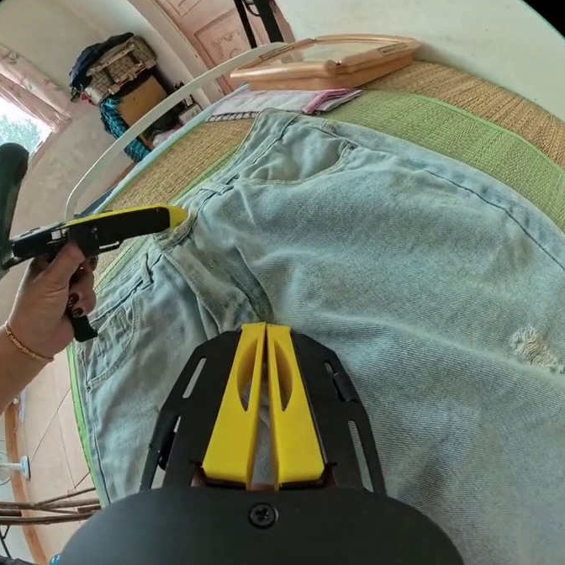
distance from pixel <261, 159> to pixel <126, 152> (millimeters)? about 2704 millimeters
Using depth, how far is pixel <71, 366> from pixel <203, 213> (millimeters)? about 340 millimeters
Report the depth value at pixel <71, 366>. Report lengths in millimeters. about 285 millimeters
